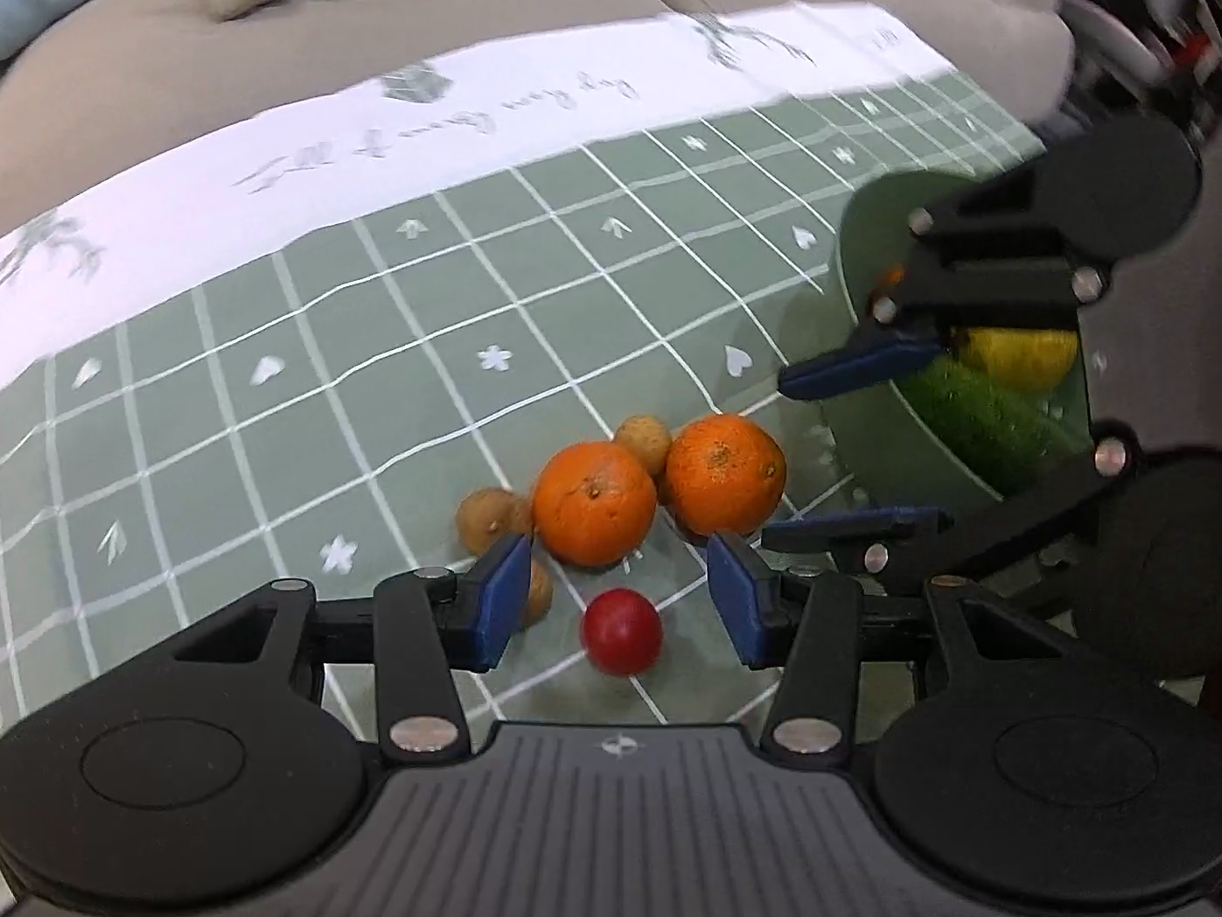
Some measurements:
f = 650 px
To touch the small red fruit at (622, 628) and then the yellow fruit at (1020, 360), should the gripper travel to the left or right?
Right.
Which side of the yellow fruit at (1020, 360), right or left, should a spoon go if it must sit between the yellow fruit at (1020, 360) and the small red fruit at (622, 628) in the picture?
Left.
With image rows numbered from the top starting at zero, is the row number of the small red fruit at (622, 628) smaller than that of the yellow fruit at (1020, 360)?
No.
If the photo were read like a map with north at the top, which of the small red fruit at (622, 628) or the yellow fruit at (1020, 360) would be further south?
The small red fruit.
